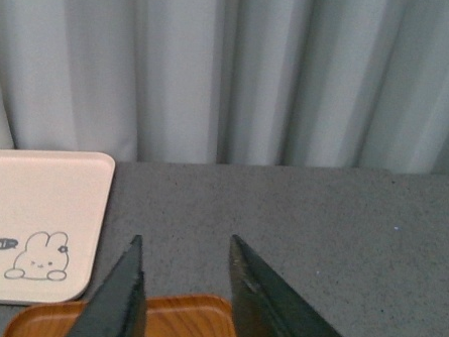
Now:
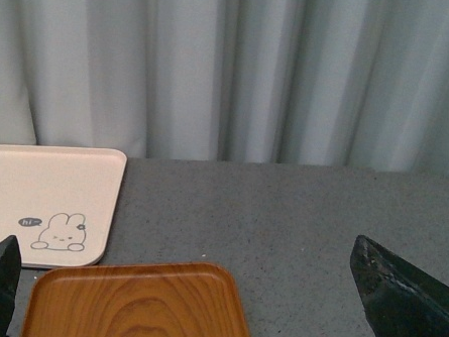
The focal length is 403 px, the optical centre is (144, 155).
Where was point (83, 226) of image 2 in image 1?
[65, 248]
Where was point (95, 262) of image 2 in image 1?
[79, 296]
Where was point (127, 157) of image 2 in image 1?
[116, 162]
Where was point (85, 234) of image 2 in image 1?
[67, 258]
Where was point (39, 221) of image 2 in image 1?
[15, 242]
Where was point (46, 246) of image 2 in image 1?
[23, 275]
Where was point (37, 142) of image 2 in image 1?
[15, 145]
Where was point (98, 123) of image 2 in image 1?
[82, 125]
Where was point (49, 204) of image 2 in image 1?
[27, 221]
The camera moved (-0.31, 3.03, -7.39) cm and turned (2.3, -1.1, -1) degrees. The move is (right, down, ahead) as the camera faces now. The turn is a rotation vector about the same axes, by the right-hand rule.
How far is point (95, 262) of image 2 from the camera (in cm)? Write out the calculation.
Same point in image 1: (79, 296)
Lens distortion: small
Corrected for the turn = (79, 296) rotated by (-2.3, 1.1, 1) degrees = (83, 313)
Shift in y = 313 - 262 = 51 px
Pixels from centre = 313 - 155 = 158 px
Depth = (focal length × move down - pixels from centre × move ahead) / shift = (403 × 3.03 - 158 × (-7.39)) / 51 = (1221.09 - (-1167.62)) / 51 = 2388.71 / 51 = 46.8 cm
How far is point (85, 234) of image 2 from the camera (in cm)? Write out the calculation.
Same point in image 1: (67, 258)
Lens distortion: small
Corrected for the turn = (67, 258) rotated by (-2.3, 1.1, 1) degrees = (72, 274)
Shift in y = 274 - 234 = 40 px
Pixels from centre = 274 - 155 = 119 px
Depth = (focal length × move down - pixels from centre × move ahead) / shift = (403 × 3.03 - 119 × (-7.39)) / 40 = (1221.09 - (-879.41)) / 40 = 2100.5 / 40 = 52.5 cm
